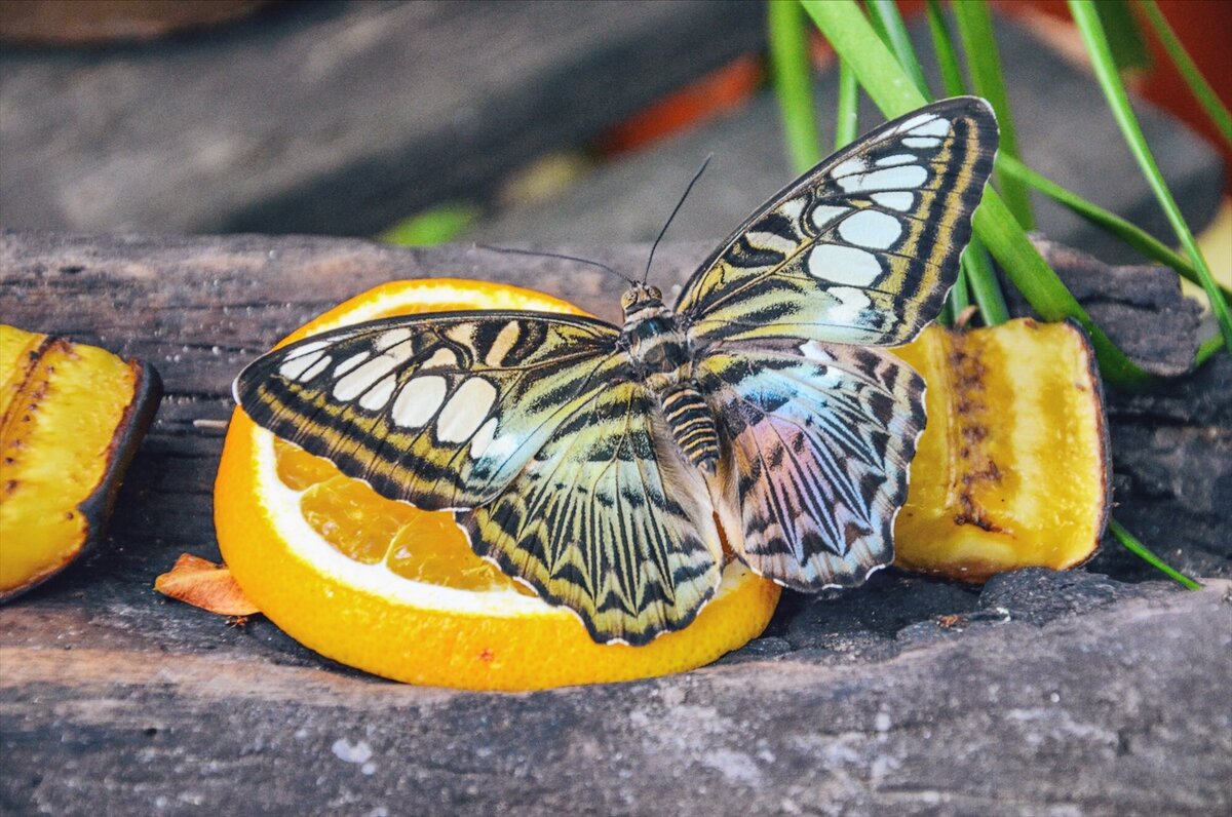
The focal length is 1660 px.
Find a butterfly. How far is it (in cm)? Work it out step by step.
Position in the image: (671, 393)
Opposite edges: (382, 492), (955, 276)
Apparent size = √((955 - 382)² + (492 - 276)²) = 612 px
Real size ≈ 7.9 cm
Depth = focal length · real size / apparent size = 1660 · 7.9 / 612 = 21.4 cm
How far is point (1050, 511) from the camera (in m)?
0.217
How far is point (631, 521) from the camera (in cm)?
21.4
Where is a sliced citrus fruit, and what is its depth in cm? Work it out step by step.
Position in the image: (421, 559)
Opposite edges: (220, 466), (702, 663)
Apparent size = √((702 - 220)² + (663 - 466)²) = 521 px
Real size ≈ 6.6 cm
Depth = focal length · real size / apparent size = 1660 · 6.6 / 521 = 21.0 cm
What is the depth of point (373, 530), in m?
0.217
